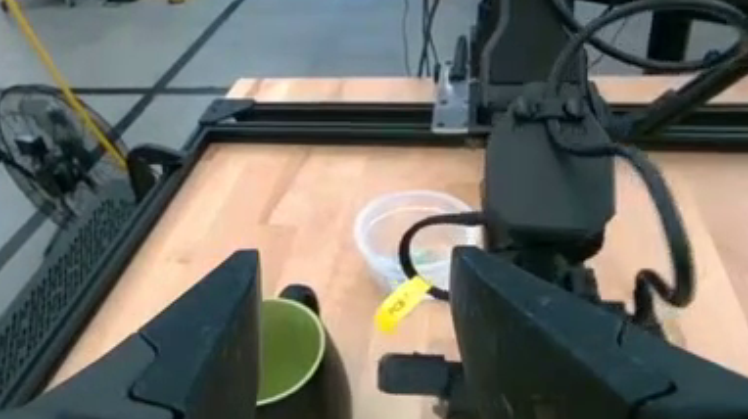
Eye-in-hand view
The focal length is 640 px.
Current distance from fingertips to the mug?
28.6 centimeters
